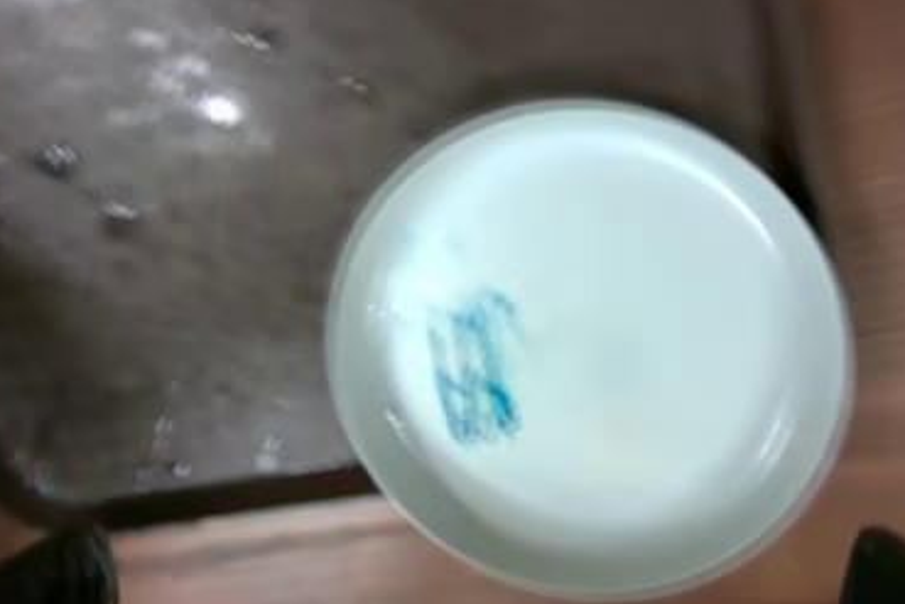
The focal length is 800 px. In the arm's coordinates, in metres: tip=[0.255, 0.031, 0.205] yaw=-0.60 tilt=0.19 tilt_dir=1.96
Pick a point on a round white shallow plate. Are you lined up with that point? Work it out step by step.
Round white shallow plate: pixel (592, 330)
Where the gripper would land: (576, 183)
Offset right in the picture ≈ 0.009 m
Offset up in the picture ≈ -0.057 m
Picture right, in the arm's axes = (cos(yaw), sin(yaw)) = (cos(-0.60), sin(-0.60)) = (0.825, -0.565)
Picture up, in the arm's axes = (-sin(yaw), cos(yaw)) = (0.565, 0.825)
Move = offset right × picture right + offset up × picture up = 0.009 × (0.825, -0.565) + (-0.057) × (0.565, 0.825) = (-0.025, -0.052) m
Goal = tip + move = (0.255, 0.031) + (-0.025, -0.052) = (0.230, -0.021) m
Length of the move = √((-0.025)² + (-0.052)²) = 0.058 m
Lined up (within 0.02 m)? 0.058 ≥ 0.02, so no
